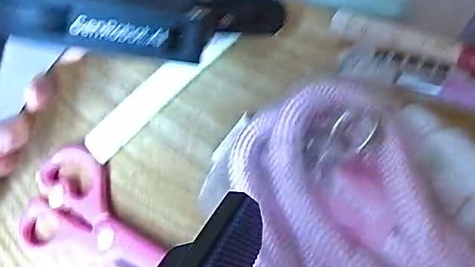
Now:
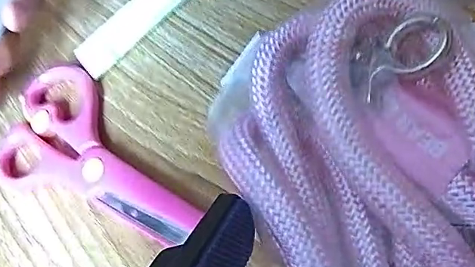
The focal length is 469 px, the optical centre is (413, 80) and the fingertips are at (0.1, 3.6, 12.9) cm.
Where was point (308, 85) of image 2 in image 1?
[273, 167]
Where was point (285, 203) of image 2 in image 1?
[260, 262]
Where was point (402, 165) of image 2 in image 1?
[347, 230]
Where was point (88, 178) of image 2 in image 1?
[102, 246]
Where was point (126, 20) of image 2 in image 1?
[128, 109]
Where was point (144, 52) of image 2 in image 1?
[144, 138]
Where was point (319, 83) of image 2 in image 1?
[280, 166]
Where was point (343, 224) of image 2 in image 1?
out of view
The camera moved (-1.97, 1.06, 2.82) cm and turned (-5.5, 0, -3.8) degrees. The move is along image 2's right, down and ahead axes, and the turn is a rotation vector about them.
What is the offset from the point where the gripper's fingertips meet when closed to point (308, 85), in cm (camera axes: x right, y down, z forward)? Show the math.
Match in image 1: (273, 167)
Lens distortion: too large to triangulate
Estimated depth ≈ 12.2 cm
Right of the camera = (x − centre x) × depth ÷ focal length = (308 − 413) × 12.2 ÷ 469 = -2.7 cm
Down from the camera = (y − centre y) × depth ÷ focal length = (85 − 80) × 12.2 ÷ 469 = 0.1 cm
Offset = (right, down, depth) − fingertips = (-2.7, 0.1, 12.2) − (0.1, 3.6, 12.9) = (-2.8, -3.5, -0.7) cm
Would the fingertips close on that exact spot? no
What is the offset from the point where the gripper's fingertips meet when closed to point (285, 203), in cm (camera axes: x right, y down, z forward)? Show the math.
Match in image 1: (260, 262)
Lens distortion: too large to triangulate
Estimated depth ≈ 11.0 cm
Right of the camera ≈ -3.2 cm
Down from the camera ≈ 3.0 cm
Offset = (right, down, depth) − fingertips = (-3.2, 3.0, 11.0) − (0.1, 3.6, 12.9) = (-3.3, -0.6, -1.9) cm
Would the fingertips close on that exact spot? maybe
